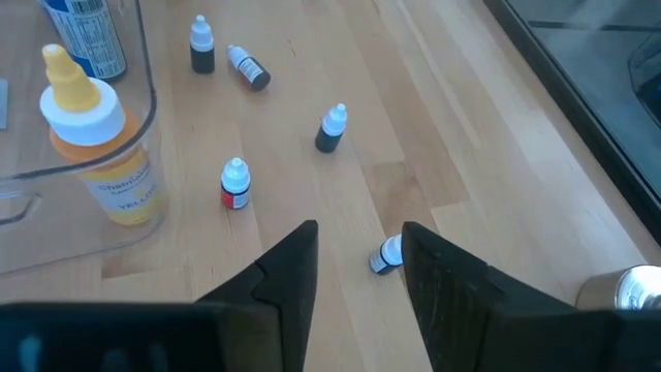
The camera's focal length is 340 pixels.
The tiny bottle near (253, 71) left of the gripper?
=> Yes
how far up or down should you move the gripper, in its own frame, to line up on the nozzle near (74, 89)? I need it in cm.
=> 4.5 cm up
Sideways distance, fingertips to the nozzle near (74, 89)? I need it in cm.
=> 11.0 cm left
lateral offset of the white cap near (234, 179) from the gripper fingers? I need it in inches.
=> 2.7 in left
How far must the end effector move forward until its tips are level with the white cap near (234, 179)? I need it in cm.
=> 10.0 cm
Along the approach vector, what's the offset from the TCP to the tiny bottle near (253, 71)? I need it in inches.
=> 8.0 in
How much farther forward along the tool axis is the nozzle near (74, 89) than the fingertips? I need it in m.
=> 0.038 m
